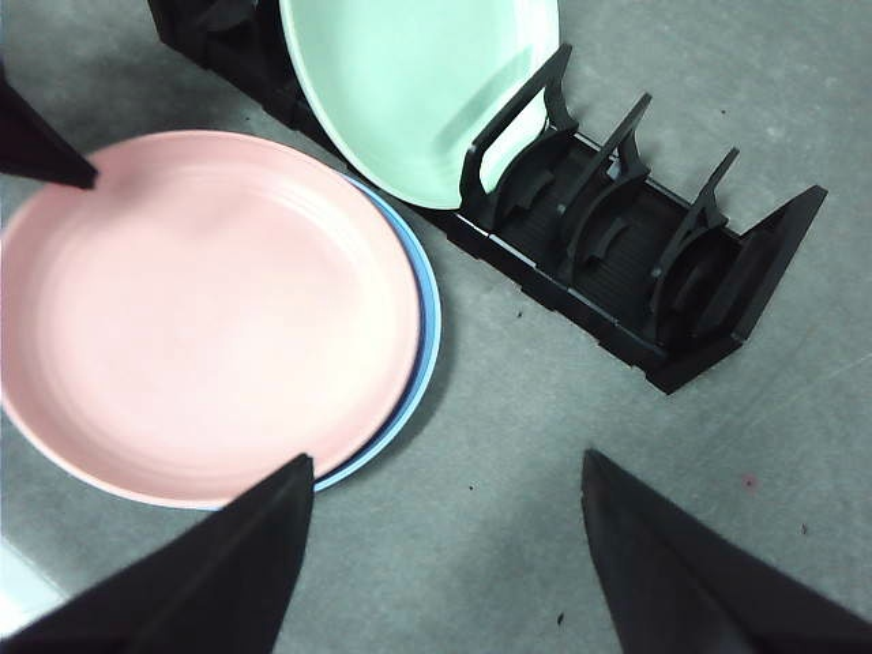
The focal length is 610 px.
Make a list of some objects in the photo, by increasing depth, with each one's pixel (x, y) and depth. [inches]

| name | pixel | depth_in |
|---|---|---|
| blue plate | [431, 309] | 13.1 |
| light green plate | [402, 89] | 13.9 |
| black dish rack | [661, 279] | 14.0 |

